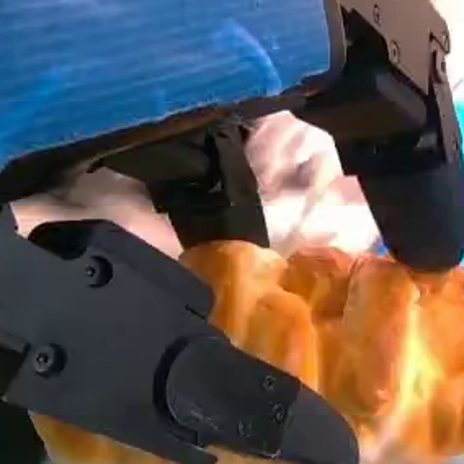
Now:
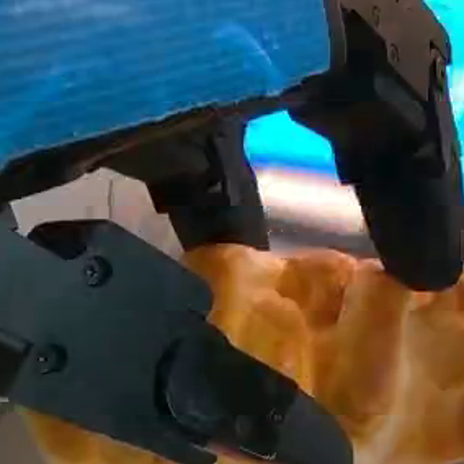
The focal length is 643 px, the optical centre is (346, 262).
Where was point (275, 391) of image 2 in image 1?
on the gripper
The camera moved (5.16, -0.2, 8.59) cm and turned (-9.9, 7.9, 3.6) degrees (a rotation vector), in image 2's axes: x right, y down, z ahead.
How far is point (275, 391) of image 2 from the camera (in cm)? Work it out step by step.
Match in image 1: it moves with the camera, so can't triangulate
Depth ≈ 10.9 cm
